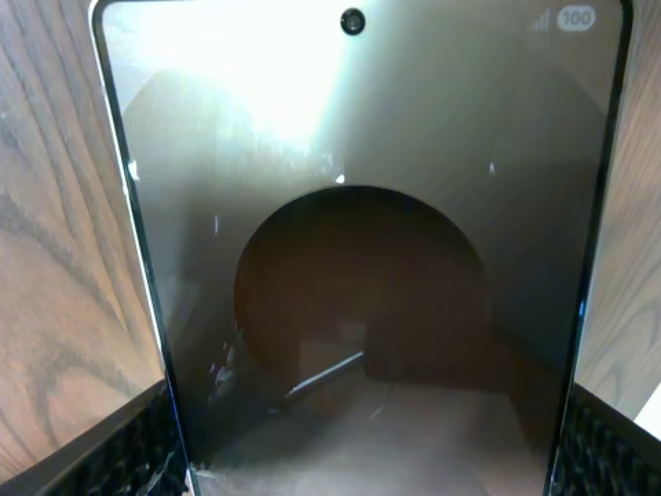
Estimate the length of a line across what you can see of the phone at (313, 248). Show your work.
Physical span ≈ 7.8 cm
Endpoints: (139, 248), (594, 248)
Span in pixels = 594 - 139 = 455 px
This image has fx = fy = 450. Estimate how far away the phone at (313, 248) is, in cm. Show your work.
Depth = focal length × physical span / span in pixels = 450 × 7.8 / 455 = 7.7 cm
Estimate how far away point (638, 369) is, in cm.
52.8
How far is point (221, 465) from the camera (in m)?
0.094
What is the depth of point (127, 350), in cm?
26.1
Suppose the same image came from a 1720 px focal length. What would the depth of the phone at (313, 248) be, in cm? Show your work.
Depth = focal length × physical span / span in pixels = 1720 × 7.8 / 455 = 29.5 cm
